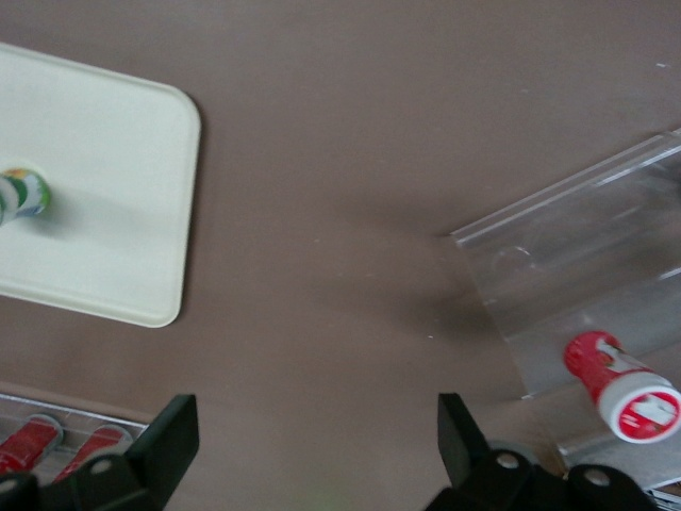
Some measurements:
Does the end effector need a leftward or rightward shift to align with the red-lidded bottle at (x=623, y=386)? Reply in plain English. The side of the gripper that the red-lidded bottle at (x=623, y=386) is on is the right.
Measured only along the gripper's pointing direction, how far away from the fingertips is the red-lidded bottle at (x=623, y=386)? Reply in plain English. Ignoring sideways offset, the red-lidded bottle at (x=623, y=386) is ahead of the fingertips along the tool axis by 14.3 cm.
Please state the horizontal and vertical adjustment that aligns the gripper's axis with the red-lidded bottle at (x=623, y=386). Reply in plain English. The alignment correction needed for the red-lidded bottle at (x=623, y=386) in gripper coordinates is 21.7 cm to the right and 6.3 cm down.
